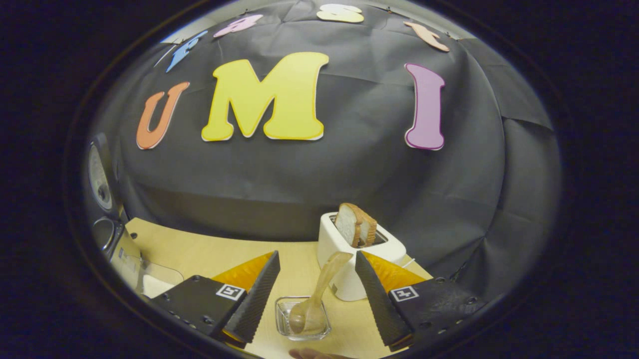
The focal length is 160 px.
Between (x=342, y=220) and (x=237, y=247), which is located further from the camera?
(x=237, y=247)

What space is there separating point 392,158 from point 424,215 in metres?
0.272

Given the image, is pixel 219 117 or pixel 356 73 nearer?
pixel 356 73

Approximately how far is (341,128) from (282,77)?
228 mm

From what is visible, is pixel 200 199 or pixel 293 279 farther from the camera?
pixel 200 199

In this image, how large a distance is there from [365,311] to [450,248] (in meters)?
0.464

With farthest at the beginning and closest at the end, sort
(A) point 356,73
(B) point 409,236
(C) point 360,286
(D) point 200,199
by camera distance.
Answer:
(B) point 409,236
(D) point 200,199
(A) point 356,73
(C) point 360,286

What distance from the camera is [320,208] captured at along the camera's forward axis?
43.7 cm

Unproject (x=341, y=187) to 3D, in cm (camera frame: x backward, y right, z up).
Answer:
(-41.4, 6.3, 2.2)

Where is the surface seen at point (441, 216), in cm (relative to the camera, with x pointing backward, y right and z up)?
(-45.9, 44.9, -8.8)

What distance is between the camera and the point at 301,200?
0.425 m

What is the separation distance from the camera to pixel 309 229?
478 millimetres

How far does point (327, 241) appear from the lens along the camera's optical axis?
12.85 inches

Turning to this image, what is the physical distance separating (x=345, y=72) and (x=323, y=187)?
35.7cm

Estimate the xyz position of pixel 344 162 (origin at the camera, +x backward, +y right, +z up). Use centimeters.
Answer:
(-38.7, 6.9, 8.9)

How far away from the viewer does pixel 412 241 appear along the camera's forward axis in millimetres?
508

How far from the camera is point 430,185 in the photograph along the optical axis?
1.402 ft

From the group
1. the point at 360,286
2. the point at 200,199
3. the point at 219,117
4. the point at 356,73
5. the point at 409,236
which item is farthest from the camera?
the point at 409,236

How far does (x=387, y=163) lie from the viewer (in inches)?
15.27

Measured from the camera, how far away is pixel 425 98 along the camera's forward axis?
295 mm

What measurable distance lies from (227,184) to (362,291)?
0.440 m

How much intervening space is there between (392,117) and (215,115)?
0.478 m

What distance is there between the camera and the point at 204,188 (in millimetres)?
406
